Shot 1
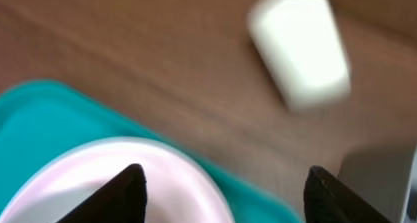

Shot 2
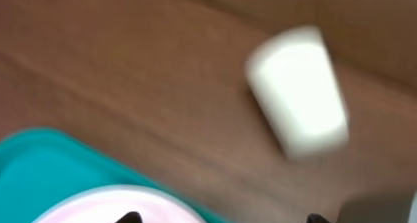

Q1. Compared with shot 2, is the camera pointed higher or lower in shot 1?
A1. lower

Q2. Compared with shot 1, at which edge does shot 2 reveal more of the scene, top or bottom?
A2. top

